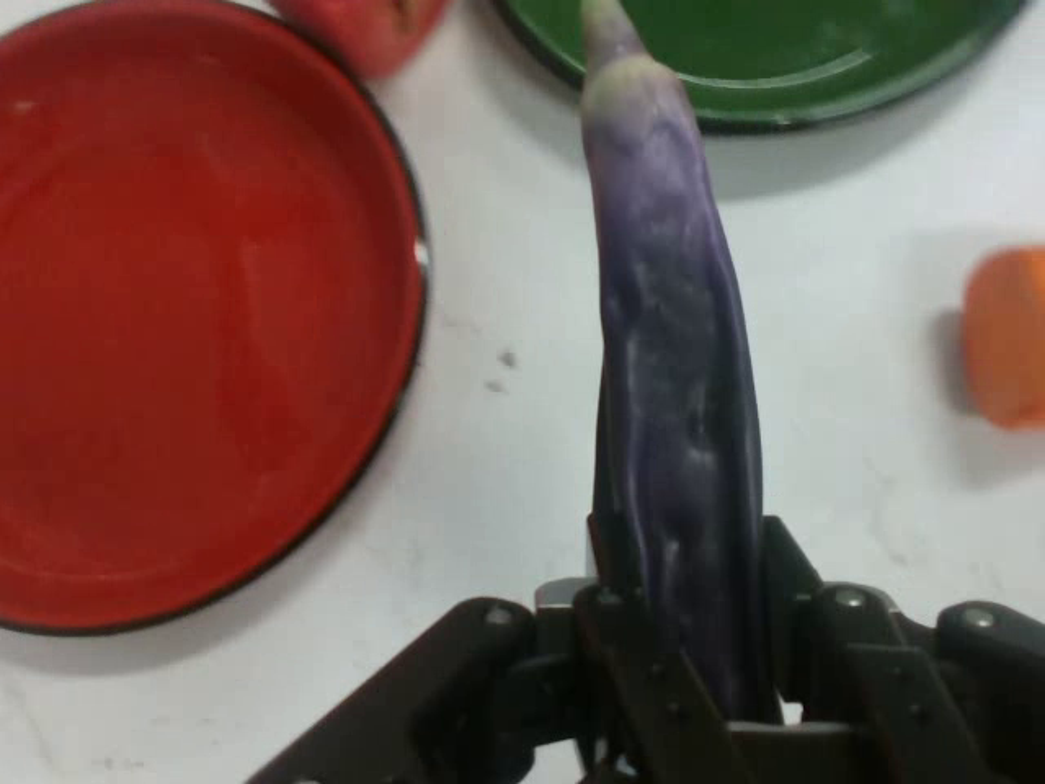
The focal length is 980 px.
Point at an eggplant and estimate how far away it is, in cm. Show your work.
Pixel: (680, 412)
Opposite edges: (605, 367), (748, 355)
Span in pixels = √((748 - 605)² + (367 - 355)²) = 144 px
Real span ≈ 2.5 cm
Distance = focal length · real span / span in pixels = 980 · 2.5 / 144 = 17.0 cm
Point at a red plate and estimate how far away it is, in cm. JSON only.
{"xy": [213, 244], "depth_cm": 38.9}
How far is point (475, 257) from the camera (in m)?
0.38
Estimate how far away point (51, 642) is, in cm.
37.2
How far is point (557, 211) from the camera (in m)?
0.38
